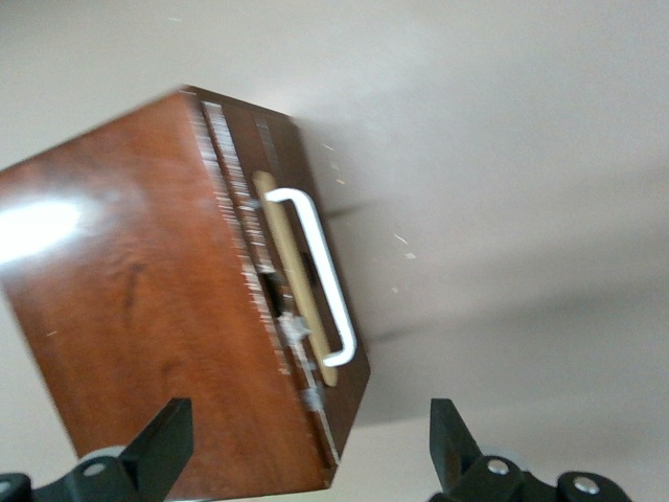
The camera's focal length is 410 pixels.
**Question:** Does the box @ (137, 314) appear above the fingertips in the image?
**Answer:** yes

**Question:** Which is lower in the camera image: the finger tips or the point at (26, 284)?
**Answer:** the finger tips

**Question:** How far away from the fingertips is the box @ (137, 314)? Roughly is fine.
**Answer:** roughly 10 inches

